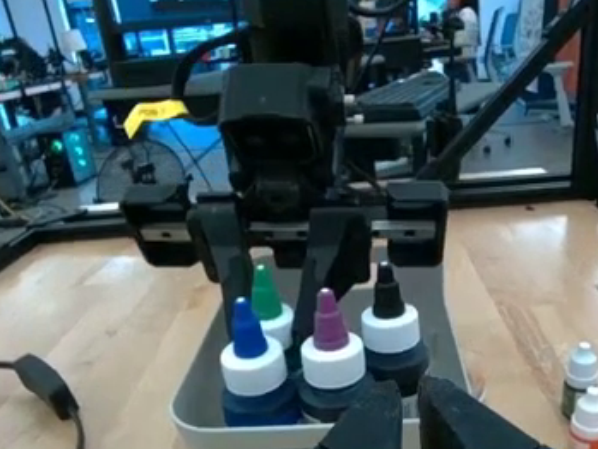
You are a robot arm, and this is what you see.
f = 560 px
> If a vertical line is drawn on the image halfway between the purple-tipped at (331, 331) and the white bottle at (590, 424), is the white bottle at (590, 424) to its right or left?
right
> If the blue-tipped bottle at (263, 391) and the white bottle at (590, 424) swapped places, which way would the blue-tipped bottle at (263, 391) have to move across the image, left or right?
right
> If the image were displayed upside down on a monitor, which of the white bottle at (590, 424) or the purple-tipped would a viewer see further down the screen?
the purple-tipped
